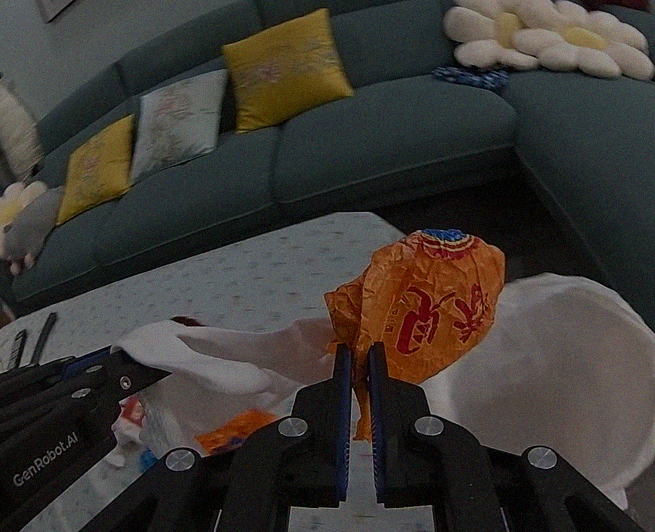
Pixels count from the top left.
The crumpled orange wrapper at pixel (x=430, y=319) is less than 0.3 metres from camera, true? Yes
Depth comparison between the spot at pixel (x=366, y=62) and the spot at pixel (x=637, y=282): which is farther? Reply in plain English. The farther one is the spot at pixel (x=366, y=62).
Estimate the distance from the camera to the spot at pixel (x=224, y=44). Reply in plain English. Around 1.271 metres.
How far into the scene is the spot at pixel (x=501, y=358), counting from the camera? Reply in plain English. That's 0.413 metres.
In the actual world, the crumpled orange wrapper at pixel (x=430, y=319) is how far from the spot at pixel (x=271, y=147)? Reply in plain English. Around 1.044 metres, point to point.
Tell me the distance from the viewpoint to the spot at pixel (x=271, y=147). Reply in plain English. Somewhere near 1.085 metres.
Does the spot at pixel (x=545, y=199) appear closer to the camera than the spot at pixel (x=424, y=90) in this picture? Yes
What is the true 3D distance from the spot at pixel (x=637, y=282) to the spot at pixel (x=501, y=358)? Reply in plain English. Approximately 0.290 metres.
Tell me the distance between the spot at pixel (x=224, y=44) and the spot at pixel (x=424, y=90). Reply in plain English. Around 0.872 metres, point to point.
